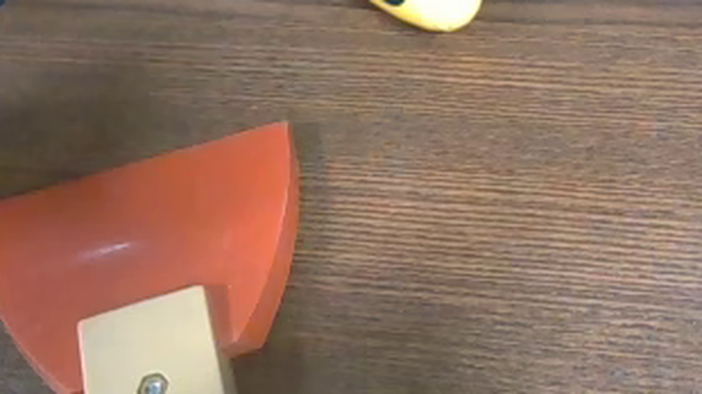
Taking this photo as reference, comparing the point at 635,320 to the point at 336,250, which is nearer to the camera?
the point at 635,320

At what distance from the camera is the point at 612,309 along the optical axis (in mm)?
195

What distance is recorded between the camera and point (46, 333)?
0.203m

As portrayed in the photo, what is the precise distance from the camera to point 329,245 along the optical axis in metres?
0.217

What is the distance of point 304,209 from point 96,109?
0.083 m

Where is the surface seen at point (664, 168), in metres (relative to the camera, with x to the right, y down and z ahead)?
(0.095, -0.009, 0.214)

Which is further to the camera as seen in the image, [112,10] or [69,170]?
[112,10]

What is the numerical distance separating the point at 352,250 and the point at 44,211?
91 millimetres

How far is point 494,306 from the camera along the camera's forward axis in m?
0.201

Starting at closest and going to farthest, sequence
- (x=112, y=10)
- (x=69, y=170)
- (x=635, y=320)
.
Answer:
(x=635, y=320) → (x=69, y=170) → (x=112, y=10)

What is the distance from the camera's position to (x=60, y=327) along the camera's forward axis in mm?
203

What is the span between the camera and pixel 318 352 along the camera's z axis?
0.662 feet

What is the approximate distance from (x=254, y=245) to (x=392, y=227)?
1.59 inches

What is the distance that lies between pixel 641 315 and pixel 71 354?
152 mm

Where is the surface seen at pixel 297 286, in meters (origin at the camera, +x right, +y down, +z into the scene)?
(-0.014, 0.026, 0.212)

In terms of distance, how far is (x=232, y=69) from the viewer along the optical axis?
0.256 metres

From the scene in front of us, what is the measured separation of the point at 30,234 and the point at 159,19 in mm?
92

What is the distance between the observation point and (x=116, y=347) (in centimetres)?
19.2

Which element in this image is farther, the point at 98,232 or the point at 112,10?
the point at 112,10

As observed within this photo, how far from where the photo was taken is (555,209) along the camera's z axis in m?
0.213

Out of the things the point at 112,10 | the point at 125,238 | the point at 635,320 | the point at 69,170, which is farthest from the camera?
the point at 112,10

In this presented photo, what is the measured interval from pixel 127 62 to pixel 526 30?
13.7 centimetres

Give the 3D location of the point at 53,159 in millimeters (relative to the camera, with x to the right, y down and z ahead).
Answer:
(-94, -12, 247)
